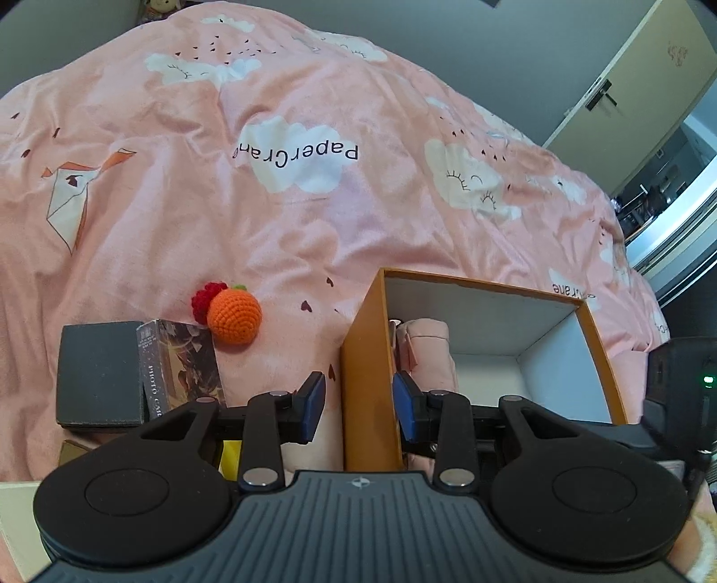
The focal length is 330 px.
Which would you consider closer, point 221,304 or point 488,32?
point 221,304

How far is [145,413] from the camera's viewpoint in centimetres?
16.1

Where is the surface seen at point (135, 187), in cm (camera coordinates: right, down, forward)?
(-21.3, -10.6, 25.2)

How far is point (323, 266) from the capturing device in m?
0.335

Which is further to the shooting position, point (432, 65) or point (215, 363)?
point (432, 65)

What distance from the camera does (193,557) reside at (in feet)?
0.119

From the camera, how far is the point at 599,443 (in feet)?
0.197

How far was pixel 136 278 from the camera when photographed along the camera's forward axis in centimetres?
21.9

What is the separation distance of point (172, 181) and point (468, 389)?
13.70 inches

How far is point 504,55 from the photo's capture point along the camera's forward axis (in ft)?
4.150

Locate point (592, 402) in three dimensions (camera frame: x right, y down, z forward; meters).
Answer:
(0.209, 0.093, 0.238)

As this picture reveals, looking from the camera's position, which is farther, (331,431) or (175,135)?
(175,135)

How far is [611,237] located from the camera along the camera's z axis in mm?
698

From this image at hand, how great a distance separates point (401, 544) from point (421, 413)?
5.8 cm

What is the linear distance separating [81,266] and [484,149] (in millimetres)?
647

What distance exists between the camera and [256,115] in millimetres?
372

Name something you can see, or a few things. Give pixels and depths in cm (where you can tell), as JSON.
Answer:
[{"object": "dark photo card box", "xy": [135, 371], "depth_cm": 16.9}, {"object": "red berry", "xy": [203, 300], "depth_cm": 22.0}, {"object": "pink quilt", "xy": [291, 202], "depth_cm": 35.8}, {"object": "door", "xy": [628, 98]}, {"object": "orange crochet ball", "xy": [234, 314], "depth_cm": 22.0}, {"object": "pink pouch", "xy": [426, 345], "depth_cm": 22.2}]

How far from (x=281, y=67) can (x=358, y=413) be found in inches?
18.47
